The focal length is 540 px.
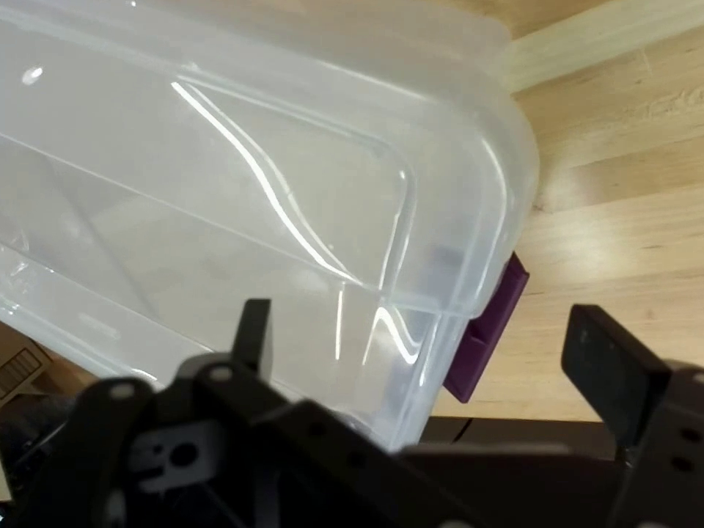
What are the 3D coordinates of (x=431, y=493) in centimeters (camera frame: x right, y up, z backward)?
(1.1, -3.1, -7.4)

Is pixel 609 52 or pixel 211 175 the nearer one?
pixel 211 175

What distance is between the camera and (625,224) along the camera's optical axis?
0.319 m

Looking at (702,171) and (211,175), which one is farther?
(702,171)

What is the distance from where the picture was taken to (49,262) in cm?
32.2

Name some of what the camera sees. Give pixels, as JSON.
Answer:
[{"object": "purple latch", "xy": [490, 334]}]

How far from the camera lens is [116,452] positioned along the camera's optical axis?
0.288 feet

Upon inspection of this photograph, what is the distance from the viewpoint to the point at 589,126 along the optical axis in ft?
0.976

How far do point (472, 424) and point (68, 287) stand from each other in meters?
0.347

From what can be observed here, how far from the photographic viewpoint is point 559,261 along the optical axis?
0.350 metres

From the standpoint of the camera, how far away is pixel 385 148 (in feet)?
0.583

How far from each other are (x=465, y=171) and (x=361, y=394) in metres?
0.134

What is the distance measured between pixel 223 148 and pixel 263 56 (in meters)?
0.044

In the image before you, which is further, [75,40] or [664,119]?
[664,119]

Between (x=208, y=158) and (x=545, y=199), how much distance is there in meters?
0.210

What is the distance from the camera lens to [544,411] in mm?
429

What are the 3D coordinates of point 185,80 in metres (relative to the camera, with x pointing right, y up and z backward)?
(-0.061, 0.068, -0.195)

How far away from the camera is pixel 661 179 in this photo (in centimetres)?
29.8
